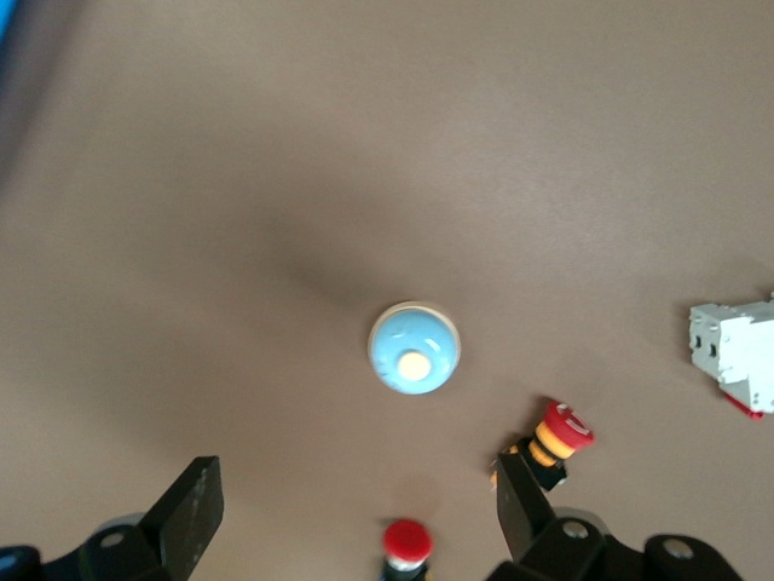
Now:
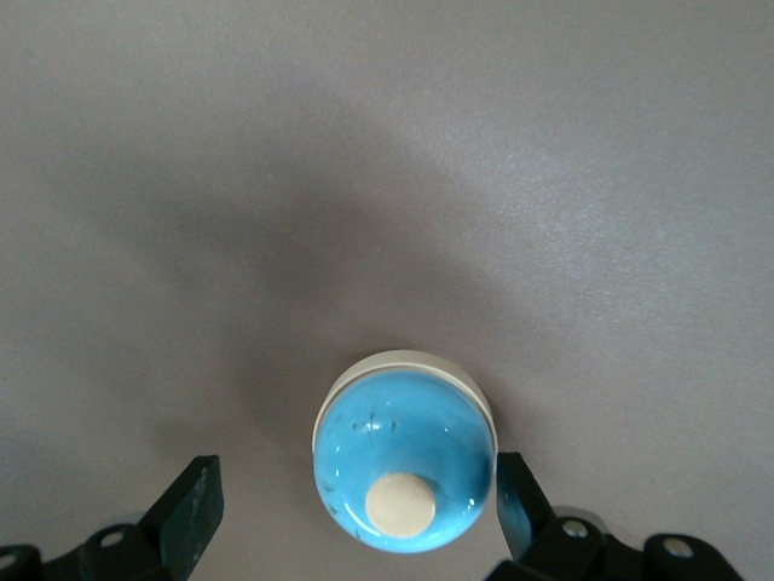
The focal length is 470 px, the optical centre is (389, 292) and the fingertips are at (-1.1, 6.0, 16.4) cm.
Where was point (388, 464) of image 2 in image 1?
[407, 349]
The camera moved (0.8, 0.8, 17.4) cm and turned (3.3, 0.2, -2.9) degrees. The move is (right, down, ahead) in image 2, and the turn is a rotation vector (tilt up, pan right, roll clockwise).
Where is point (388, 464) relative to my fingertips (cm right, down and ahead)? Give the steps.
In image 1: (407, 349)
Lens distortion: small
With the camera's turn undone = (407, 349) rotated by (-3.3, -0.2, 2.9) degrees = (402, 377)
Shift in y = 377 − 464 = -87 px
Pixels from centre = 377 − 292 = 85 px
Depth = (focal length × move down − pixels from centre × move ahead) / shift = (470 × 0.8 − 85 × 17.4) / (-87) = (376 − 1479) / (-87) = -1103 / (-87) = 12.7 cm
Right of the camera = (x − centre x) × depth / focal length = (388 − 389) × 12.7 / 470 = 0.0 cm
Down from the camera = (y − centre y) × depth / focal length = (464 − 292) × 12.7 / 470 = 4.6 cm
From the fingertips = (right, down, depth) − fingertips = (0.0, 4.6, 12.7) − (-1.1, 6.0, 16.4) = (1.1, -1.4, -3.7) cm
Between the fingers? maybe
